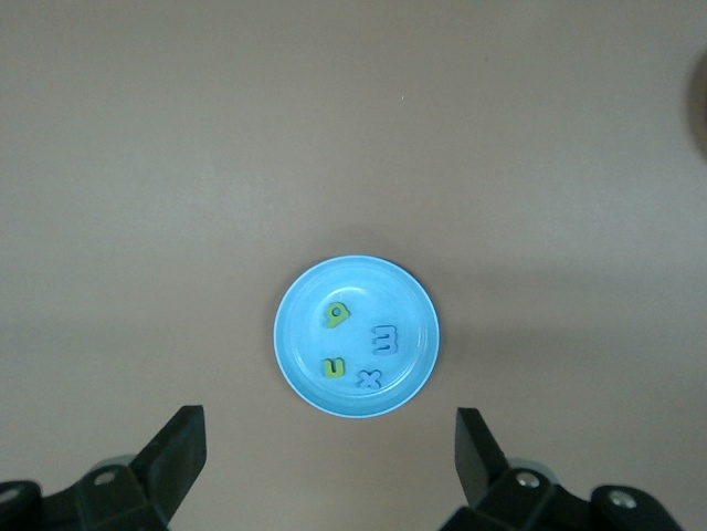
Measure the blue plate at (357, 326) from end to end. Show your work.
Physical size ≈ 20.0 cm
Edge pixels: (274, 336), (439, 336)
Size in the image = 439 - 274 = 165 px
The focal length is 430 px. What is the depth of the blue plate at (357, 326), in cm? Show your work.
Depth = focal length · physical size / size in the image = 430 · 20.0 / 165 = 52.1 cm
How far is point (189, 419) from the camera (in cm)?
13.8
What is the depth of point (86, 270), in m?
0.543
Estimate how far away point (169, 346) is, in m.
0.549
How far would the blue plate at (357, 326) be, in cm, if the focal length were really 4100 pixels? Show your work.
Depth = focal length · physical size / size in the image = 4100 · 20.0 / 165 = 497.0 cm
